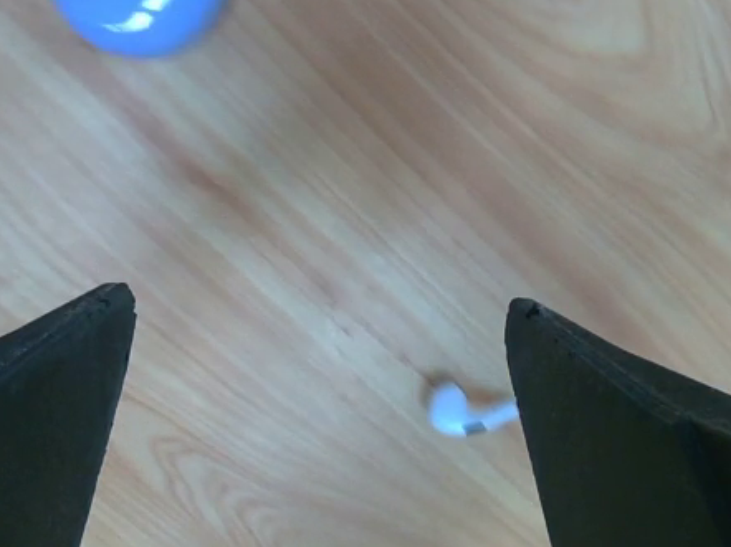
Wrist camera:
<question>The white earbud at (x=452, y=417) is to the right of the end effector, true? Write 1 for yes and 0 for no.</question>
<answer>1</answer>
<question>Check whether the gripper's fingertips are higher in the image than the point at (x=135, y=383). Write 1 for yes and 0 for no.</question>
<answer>1</answer>
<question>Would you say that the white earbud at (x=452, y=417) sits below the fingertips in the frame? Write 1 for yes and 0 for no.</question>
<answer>1</answer>
